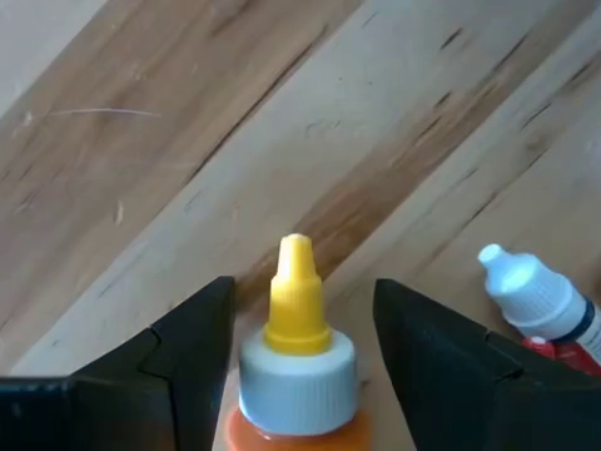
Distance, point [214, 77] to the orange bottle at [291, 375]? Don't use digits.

Seventy-three millimetres.

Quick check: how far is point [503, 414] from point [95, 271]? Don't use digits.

Ninety-four millimetres.

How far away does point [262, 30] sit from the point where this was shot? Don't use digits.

Ninety-nine millimetres.

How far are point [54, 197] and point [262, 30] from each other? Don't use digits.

Sixty-seven millimetres.

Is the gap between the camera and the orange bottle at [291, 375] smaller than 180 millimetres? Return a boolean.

True

